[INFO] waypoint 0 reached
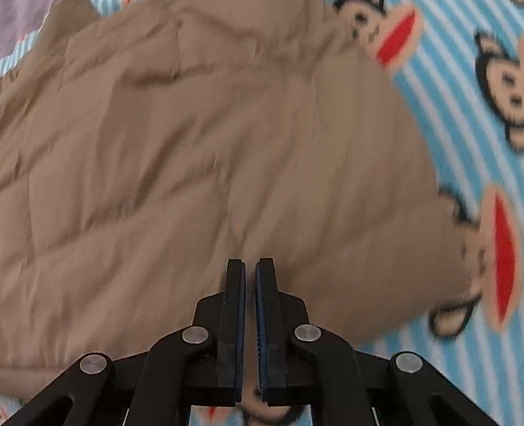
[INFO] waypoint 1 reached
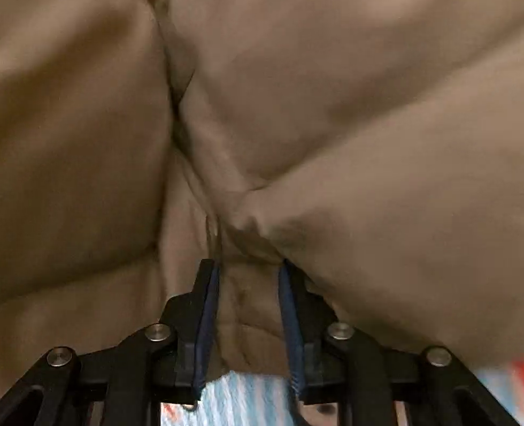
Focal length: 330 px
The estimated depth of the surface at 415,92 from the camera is 2.9 inches.
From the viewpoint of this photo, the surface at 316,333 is 3.3 inches away.
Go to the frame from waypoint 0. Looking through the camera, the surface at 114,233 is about 5.8 inches away.
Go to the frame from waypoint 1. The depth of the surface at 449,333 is 3.0 inches.
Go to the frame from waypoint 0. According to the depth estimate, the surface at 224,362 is 2.9 inches from the camera.
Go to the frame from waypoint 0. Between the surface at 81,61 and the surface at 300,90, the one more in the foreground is the surface at 300,90.
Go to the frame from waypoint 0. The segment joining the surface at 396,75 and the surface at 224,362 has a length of 7.3 inches.
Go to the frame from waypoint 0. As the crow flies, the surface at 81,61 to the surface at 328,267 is 8.0 inches.
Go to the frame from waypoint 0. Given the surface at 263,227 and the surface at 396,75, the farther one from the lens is the surface at 396,75.
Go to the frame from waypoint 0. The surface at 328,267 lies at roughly 5.3 inches from the camera.
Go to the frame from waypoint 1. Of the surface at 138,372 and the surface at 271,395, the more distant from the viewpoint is the surface at 271,395.
